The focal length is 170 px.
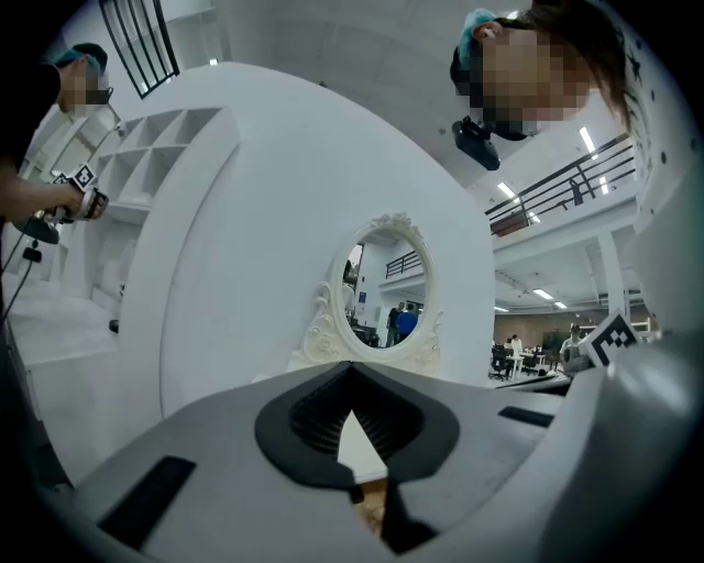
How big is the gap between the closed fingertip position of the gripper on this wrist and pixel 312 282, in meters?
0.613

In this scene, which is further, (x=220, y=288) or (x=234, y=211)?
(x=234, y=211)

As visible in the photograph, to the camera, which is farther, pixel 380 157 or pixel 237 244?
pixel 380 157

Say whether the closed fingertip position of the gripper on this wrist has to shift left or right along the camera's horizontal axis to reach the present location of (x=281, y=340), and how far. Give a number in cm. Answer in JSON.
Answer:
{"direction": "left", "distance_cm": 29.1}

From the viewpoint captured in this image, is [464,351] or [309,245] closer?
[309,245]

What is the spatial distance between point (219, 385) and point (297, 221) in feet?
2.665

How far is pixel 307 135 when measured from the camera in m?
0.811

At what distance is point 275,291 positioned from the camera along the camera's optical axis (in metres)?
0.656

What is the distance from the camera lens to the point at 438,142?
3340 millimetres

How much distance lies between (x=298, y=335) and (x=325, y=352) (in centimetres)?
12.9

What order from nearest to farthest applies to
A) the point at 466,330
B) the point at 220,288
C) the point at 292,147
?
the point at 220,288 → the point at 292,147 → the point at 466,330

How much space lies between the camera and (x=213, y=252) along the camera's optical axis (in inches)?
24.16

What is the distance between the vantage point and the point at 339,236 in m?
0.755

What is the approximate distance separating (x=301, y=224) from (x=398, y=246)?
48.7 cm

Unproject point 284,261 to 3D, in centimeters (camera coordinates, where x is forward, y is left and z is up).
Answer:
(68.3, 28.4, 8.7)

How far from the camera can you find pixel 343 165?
82.8 cm

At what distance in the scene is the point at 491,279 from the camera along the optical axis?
1002mm

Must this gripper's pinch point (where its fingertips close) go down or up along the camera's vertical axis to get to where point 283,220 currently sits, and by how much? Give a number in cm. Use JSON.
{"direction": "up", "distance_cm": 33.3}

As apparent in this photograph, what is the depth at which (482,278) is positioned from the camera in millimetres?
973

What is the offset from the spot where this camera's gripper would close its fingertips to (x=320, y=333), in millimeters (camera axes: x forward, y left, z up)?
(521, 125, -153)

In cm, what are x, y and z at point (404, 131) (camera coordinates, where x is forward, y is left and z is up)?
(340.8, -142.6, 399.1)

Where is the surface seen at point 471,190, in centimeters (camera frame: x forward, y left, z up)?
(398.4, -362.8, 273.0)

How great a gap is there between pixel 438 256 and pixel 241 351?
108.1 cm

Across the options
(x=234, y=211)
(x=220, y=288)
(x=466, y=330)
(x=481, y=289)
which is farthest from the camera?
(x=481, y=289)

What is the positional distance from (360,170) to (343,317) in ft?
2.634

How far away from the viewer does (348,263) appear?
72.7 cm

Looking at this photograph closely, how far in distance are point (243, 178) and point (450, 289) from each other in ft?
4.169
